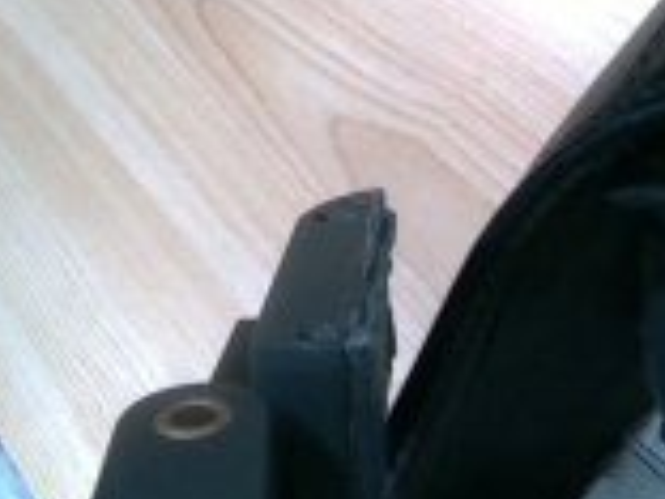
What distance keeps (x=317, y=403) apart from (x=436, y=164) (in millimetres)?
128

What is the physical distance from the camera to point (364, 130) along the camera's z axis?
0.210 meters

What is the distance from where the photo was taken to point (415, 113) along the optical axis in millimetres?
204

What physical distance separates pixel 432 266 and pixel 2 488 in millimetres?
173

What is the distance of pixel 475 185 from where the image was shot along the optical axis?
0.193 metres

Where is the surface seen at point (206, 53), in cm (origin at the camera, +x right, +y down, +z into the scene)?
(-3.1, -5.0, 24.2)

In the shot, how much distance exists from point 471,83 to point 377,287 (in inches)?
4.73

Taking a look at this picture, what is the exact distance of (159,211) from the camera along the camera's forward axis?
24.3cm

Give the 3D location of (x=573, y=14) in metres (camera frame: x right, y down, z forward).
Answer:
(0.050, -0.048, 0.185)

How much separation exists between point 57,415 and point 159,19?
10.8cm

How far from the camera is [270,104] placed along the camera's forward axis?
22.7 centimetres

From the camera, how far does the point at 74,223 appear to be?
0.260 metres

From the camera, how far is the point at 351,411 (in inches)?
3.01

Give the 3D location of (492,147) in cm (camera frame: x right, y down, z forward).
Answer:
(3.4, -2.2, 19.2)

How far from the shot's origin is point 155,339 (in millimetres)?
237

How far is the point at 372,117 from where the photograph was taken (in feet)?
0.688
